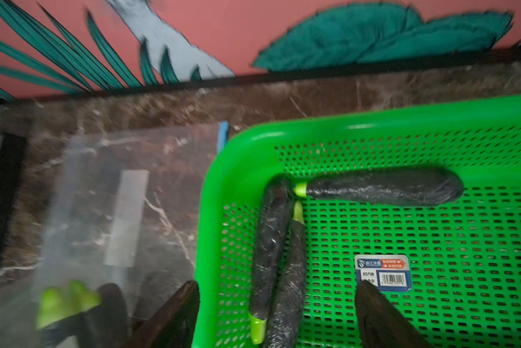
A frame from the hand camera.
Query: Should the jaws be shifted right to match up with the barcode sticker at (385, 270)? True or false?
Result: true
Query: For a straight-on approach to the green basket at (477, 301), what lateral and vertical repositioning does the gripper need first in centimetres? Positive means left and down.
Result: (-20.1, +10.6)
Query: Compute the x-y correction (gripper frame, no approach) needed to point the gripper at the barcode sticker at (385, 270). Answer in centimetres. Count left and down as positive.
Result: (-12.2, +9.9)
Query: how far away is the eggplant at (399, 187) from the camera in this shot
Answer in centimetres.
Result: 20.6
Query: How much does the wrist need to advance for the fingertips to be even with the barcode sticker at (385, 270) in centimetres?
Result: 9.3
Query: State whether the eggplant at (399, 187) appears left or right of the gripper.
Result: right
